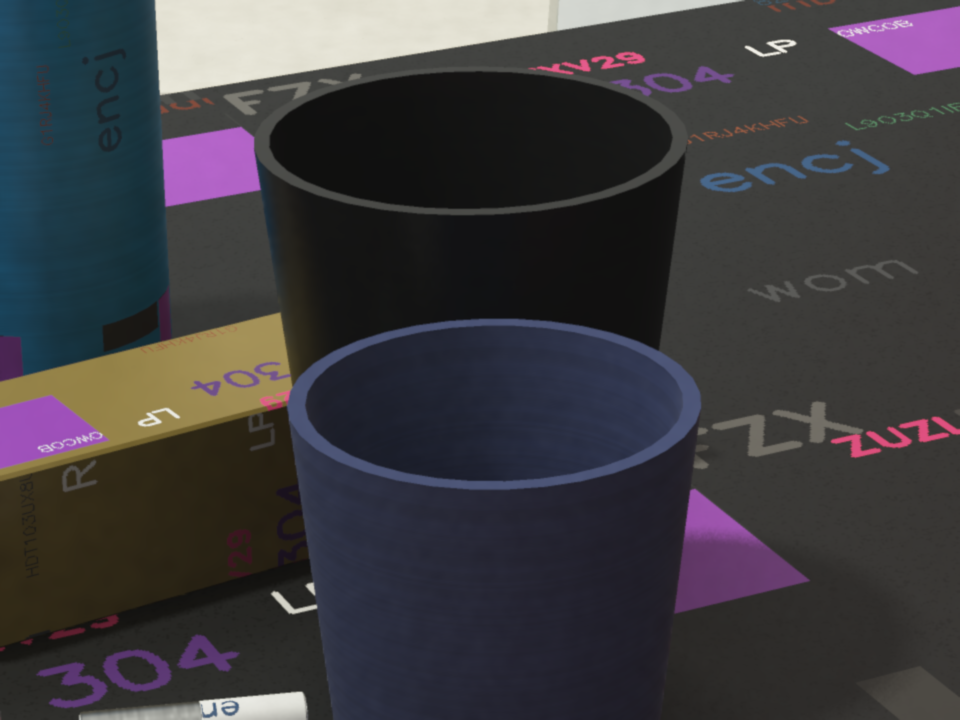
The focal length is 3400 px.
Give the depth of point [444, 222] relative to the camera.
62.7 cm.
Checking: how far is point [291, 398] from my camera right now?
57.3 cm.
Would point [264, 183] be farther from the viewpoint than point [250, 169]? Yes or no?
No.
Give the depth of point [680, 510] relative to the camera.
56.6 cm.
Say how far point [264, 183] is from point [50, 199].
14.5 cm.
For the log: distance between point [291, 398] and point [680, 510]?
6.8 cm.
